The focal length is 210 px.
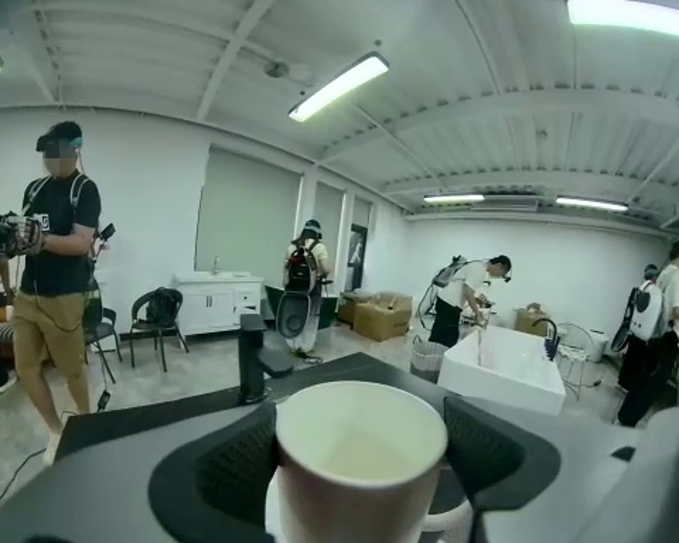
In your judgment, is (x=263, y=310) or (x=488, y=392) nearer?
(x=488, y=392)

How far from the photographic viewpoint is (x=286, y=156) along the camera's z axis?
10.672 feet

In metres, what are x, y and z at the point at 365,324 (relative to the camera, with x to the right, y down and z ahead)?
(0.396, 0.806, 3.154)

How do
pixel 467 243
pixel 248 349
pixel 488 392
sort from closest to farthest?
pixel 248 349 → pixel 488 392 → pixel 467 243

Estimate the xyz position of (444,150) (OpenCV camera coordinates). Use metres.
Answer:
(1.497, -1.819, 2.752)

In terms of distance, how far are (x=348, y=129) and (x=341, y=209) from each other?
173.0 cm

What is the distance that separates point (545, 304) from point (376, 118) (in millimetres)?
4527

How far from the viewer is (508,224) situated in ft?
12.687

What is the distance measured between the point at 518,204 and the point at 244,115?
4658 millimetres

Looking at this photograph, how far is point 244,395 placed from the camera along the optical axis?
15.82 inches

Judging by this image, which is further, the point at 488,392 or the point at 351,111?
the point at 351,111

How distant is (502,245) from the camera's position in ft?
12.889

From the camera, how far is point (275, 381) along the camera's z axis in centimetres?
48.6

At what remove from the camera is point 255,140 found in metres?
2.855

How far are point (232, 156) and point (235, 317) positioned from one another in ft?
7.307

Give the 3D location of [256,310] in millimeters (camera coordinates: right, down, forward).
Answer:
(-1068, 482, 2638)

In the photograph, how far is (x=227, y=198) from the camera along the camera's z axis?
9.171ft

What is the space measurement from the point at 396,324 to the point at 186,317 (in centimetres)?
280.4

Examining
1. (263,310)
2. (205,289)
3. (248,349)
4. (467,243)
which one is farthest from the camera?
(467,243)

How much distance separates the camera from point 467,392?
40.37 inches

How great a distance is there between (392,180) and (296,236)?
2.295 meters

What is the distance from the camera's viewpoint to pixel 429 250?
5.170 m
